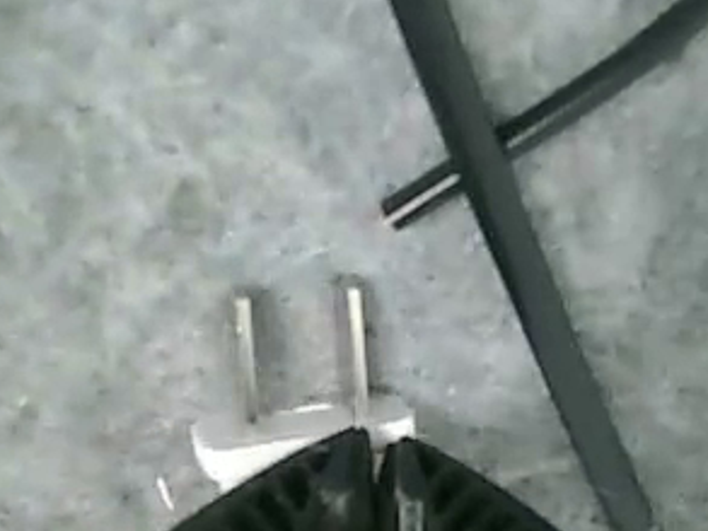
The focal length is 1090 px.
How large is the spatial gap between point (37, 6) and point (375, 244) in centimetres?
4.2

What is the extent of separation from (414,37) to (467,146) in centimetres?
1.3

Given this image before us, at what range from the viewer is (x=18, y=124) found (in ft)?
0.369

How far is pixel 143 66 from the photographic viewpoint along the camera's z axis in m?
0.112

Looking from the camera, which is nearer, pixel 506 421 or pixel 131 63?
pixel 131 63

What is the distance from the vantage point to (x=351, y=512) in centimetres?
11.3

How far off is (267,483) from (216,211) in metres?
0.029

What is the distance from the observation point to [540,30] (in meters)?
0.114

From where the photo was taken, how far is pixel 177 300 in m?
0.122

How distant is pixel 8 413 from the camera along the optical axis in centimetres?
12.5

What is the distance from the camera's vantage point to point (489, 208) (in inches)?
4.64

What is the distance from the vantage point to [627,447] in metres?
0.134

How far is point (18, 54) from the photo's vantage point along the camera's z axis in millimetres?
110

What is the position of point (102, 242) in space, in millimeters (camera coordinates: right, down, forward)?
(-26, -2, 118)

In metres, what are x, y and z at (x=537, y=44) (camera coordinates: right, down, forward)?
(0.019, -0.023, 0.115)

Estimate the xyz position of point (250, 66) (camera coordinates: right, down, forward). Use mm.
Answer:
(-10, -20, 113)

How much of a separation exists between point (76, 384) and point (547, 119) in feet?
0.196
